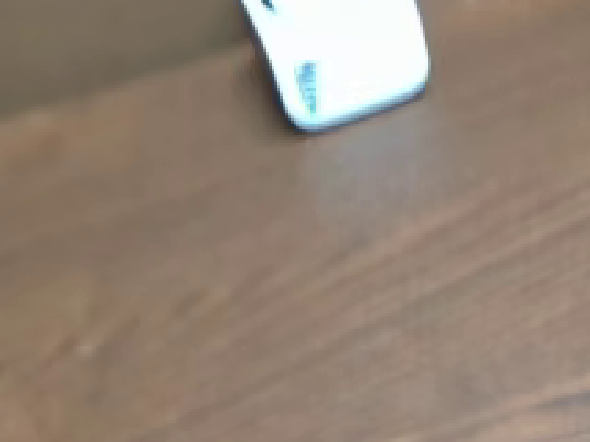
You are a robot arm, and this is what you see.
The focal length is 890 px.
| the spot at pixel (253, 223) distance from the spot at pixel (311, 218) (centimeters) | 3.0 |
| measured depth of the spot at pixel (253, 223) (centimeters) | 46.0 |
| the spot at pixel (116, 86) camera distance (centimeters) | 63.0 |
